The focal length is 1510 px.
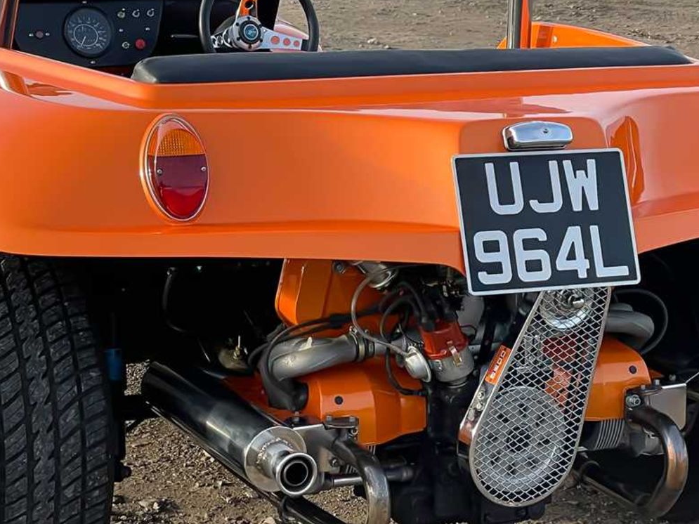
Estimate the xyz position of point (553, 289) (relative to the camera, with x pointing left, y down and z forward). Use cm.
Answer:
(-39, 5, 293)

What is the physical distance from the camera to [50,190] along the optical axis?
2.77m

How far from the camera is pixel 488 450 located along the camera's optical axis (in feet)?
10.1

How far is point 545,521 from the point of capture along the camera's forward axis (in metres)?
3.86

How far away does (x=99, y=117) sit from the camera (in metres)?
2.86

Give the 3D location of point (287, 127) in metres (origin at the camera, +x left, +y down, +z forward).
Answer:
(0.12, -0.26, 2.91)

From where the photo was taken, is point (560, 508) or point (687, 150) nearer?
point (687, 150)

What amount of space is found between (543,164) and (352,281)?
19.3 inches

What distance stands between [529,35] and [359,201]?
1.40 m

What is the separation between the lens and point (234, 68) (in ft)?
9.80

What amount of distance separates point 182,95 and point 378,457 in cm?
88

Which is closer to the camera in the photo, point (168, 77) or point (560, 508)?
point (168, 77)

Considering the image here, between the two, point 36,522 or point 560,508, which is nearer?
point 36,522

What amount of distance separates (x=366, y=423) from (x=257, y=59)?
2.53 ft

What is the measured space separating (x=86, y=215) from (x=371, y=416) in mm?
753

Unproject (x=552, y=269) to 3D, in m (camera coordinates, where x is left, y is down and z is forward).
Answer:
(-0.38, 0.01, 2.88)

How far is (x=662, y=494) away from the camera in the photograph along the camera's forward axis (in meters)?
3.36

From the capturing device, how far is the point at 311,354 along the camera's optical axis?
3.10 metres

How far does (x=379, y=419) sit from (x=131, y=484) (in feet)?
3.68

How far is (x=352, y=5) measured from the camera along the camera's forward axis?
11.5 meters

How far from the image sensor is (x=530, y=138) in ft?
9.60
